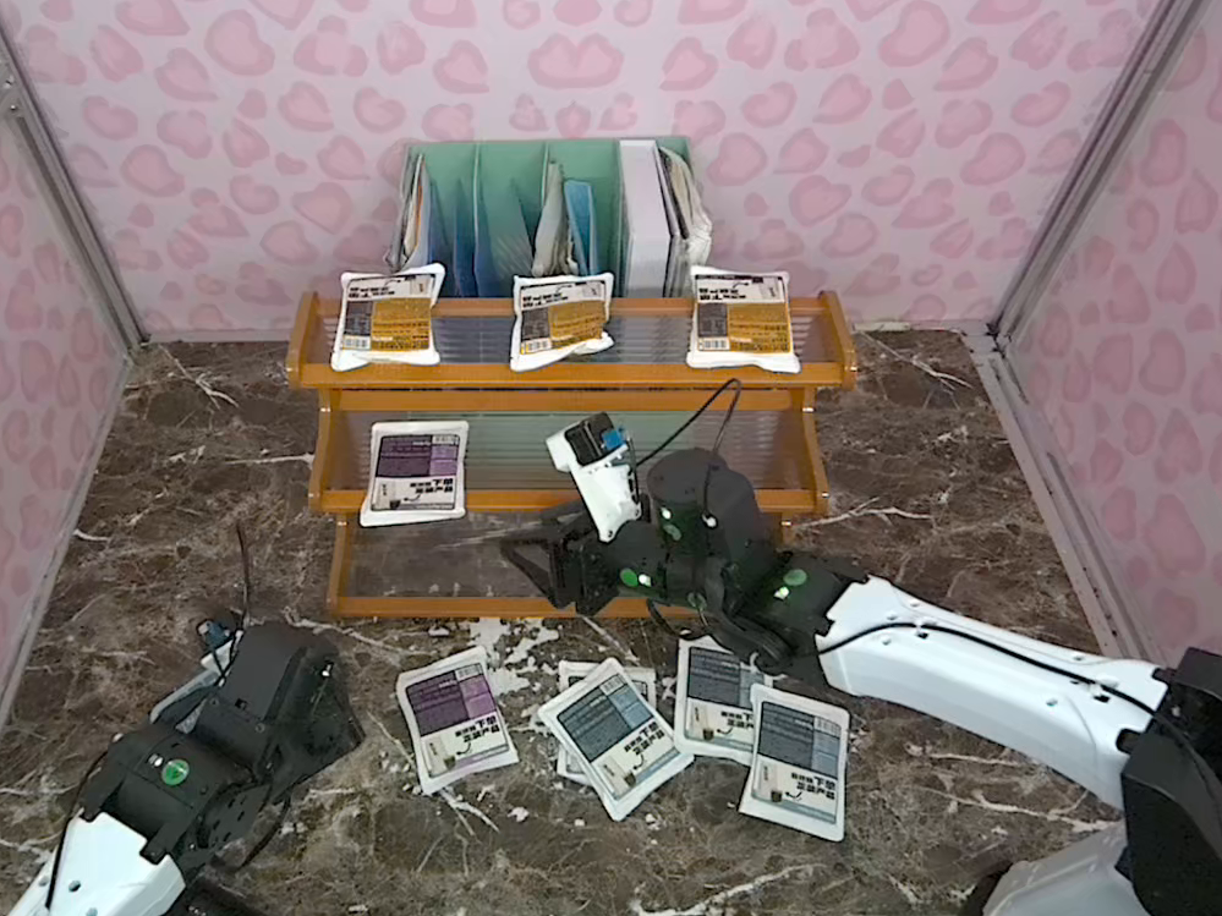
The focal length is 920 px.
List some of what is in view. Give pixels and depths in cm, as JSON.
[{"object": "green file organizer", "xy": [634, 212], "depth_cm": 97.6}]
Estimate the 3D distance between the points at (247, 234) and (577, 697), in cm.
69.7
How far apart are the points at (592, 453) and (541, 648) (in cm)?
33.3
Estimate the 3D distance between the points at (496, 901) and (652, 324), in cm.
60.4
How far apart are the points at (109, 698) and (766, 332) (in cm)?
73.5
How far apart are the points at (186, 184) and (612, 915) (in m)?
0.92
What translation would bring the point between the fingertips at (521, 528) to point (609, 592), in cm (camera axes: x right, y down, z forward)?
7.0, 4.2, -6.4
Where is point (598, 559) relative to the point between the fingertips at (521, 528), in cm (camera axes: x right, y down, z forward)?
6.0, 1.3, -8.5
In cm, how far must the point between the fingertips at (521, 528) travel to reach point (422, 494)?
12.4
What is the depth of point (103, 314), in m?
1.21
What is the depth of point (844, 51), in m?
0.98
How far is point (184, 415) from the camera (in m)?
1.16
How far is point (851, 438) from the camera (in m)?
1.12
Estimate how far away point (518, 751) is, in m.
0.87
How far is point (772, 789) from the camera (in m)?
0.84
